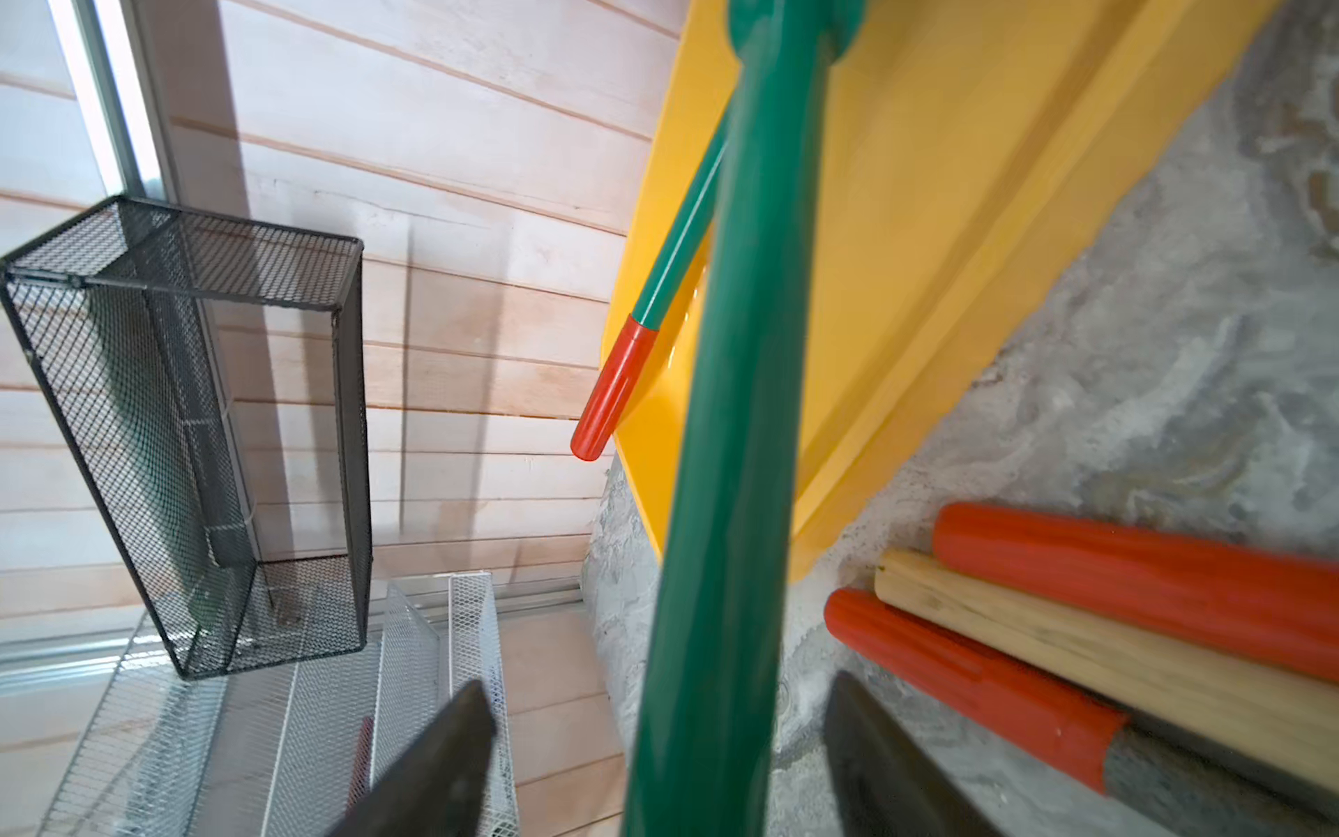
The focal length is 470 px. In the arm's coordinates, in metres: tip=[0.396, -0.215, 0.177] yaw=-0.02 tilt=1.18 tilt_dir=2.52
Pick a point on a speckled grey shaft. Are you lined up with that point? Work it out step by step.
Speckled grey shaft: pixel (1183, 792)
Spot straight below the gripper: (1035, 602)
Gap right in the image ≈ 0.032 m
Gap up in the image ≈ -0.040 m
Image right, in the arm's axes = (cos(yaw), sin(yaw)) = (cos(-0.02), sin(-0.02)) = (1.000, -0.020)
Image up, in the arm's axes = (-sin(yaw), cos(yaw)) = (0.020, 1.000)
Move = gap right × image right + gap up × image up = 0.032 × (1.000, -0.020) + (-0.040) × (0.020, 1.000) = (0.031, -0.041) m
New position = tip + move = (0.396, -0.215) + (0.031, -0.041) = (0.427, -0.256) m
Length of the move = √(0.031² + (-0.041)²) = 0.051 m
Lined up (within 0.02 m)? 0.051 ≥ 0.02, so no
